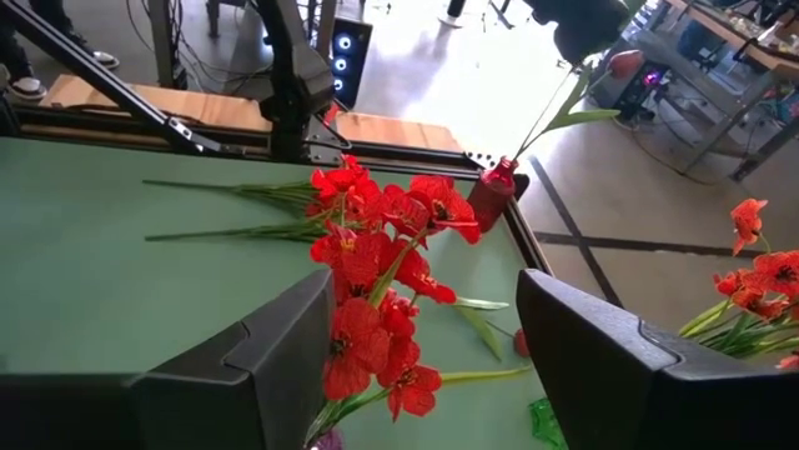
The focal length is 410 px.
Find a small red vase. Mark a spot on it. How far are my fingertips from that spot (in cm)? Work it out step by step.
Where the fingertips would meet: pixel (436, 290), depth ≈ 10.9 cm
Small red vase: pixel (492, 191), depth ≈ 61.0 cm
Ahead = object depth − fingertip depth = 61.0 − 10.9 = 50.1 cm
Right of the fingertips ≈ 13.3 cm
Down from the fingertips ≈ -6.3 cm
Straight-line distance = √(ahead² + right² + down²) = √(50.1² + 13.3² + (-6.3)²) = 52.2 cm
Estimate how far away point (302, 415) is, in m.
0.079
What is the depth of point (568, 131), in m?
2.972
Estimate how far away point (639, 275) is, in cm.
205.0
